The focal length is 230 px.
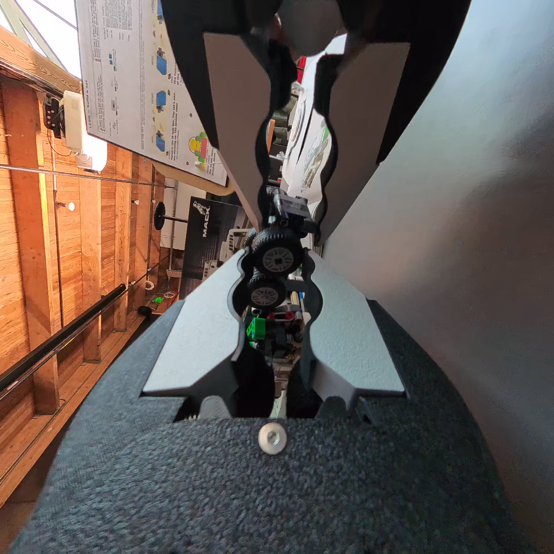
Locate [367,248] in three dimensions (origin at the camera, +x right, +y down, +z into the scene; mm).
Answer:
(74, -23, 191)

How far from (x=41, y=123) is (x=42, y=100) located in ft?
1.079

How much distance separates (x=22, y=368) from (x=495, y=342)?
14.244 ft

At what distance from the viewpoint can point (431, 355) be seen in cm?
12.1

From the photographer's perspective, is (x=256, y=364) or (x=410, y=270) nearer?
(x=256, y=364)

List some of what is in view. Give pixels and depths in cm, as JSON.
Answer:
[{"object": "truck model", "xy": [274, 260], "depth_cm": 13.8}]

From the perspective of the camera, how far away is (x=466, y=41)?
130 mm

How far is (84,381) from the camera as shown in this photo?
4551 millimetres

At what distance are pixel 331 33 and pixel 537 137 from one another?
0.300 feet

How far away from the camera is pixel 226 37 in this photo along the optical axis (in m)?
0.081

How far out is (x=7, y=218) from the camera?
2.771 m

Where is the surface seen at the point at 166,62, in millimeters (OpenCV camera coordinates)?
(-205, -397, 430)

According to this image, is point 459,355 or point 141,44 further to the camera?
point 141,44

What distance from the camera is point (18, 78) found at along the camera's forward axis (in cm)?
236.3

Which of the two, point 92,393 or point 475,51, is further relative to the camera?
point 475,51

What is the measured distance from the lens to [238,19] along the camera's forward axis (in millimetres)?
79

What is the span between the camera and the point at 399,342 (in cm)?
7.7

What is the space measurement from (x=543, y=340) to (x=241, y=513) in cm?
10.8
